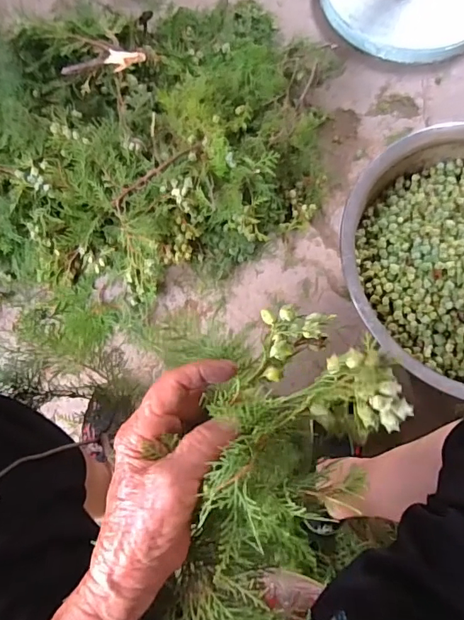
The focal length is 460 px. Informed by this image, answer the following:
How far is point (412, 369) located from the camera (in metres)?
0.655

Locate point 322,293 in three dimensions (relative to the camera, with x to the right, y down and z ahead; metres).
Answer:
(0.169, -0.030, 0.854)

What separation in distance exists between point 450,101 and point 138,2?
2.379 feet

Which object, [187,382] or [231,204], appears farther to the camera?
[231,204]

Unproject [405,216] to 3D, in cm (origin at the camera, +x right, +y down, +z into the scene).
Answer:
(29.0, -15.6, 76.7)

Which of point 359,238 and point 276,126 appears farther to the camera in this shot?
point 276,126

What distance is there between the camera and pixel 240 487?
0.843ft

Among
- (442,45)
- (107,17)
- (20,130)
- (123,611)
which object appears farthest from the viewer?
(442,45)

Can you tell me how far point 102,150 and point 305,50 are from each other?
0.475 m

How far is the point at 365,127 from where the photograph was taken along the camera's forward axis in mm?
962

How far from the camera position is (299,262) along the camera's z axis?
0.870 m

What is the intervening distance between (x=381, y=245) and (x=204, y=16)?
69.7 cm

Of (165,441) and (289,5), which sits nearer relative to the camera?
(165,441)

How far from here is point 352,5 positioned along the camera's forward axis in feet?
3.277

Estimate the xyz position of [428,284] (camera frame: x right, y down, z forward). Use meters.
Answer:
(0.303, -0.040, 0.704)

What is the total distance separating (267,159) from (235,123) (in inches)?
4.53

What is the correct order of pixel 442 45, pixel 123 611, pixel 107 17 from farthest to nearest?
pixel 442 45
pixel 107 17
pixel 123 611

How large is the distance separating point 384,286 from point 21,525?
57.7 centimetres

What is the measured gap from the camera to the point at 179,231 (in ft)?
2.677

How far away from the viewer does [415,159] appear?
0.813 m

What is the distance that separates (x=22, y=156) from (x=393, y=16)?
2.667 feet

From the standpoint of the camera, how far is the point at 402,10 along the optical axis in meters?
0.987

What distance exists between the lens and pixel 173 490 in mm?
254
